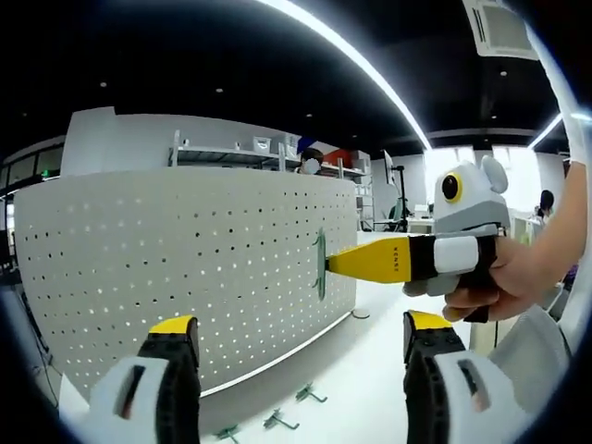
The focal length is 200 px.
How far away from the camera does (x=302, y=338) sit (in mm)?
382

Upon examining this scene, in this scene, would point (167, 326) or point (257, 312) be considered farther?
point (257, 312)

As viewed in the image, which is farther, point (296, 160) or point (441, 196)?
point (296, 160)

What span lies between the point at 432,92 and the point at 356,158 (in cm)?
268.5

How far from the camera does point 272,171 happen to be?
0.313 metres

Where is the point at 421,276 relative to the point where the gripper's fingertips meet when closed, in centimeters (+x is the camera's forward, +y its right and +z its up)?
(-2.8, 7.4, 2.1)

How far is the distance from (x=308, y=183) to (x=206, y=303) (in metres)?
0.278

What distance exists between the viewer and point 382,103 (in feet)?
8.946

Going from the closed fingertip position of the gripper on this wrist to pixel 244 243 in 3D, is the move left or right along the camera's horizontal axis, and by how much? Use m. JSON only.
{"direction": "left", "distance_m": 0.079}

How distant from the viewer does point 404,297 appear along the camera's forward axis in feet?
1.822

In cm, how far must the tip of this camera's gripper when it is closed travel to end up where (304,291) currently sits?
26.7

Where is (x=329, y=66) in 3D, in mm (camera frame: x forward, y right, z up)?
(1847, 388, 2037)

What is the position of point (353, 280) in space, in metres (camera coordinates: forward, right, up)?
(0.517, 0.152, -0.151)

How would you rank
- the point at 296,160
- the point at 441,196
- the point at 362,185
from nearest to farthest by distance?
the point at 441,196 < the point at 296,160 < the point at 362,185

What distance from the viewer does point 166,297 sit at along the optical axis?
20.1 cm

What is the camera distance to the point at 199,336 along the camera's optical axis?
0.751ft

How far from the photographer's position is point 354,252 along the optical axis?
11.0cm

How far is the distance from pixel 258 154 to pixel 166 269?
256.4 cm

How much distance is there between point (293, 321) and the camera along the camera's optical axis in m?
0.361

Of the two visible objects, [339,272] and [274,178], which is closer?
[339,272]

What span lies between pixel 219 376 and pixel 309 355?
19.4cm

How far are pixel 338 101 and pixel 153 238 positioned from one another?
3375 millimetres

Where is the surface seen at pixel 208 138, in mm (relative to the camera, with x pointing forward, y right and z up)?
(2477, -1348, 1310)

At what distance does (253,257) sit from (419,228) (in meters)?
3.681

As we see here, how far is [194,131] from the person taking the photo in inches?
90.94

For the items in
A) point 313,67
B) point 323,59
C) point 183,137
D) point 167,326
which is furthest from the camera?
point 183,137

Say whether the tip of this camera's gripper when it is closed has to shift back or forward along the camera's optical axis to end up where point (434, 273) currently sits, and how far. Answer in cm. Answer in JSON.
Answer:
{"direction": "back", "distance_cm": 2.9}
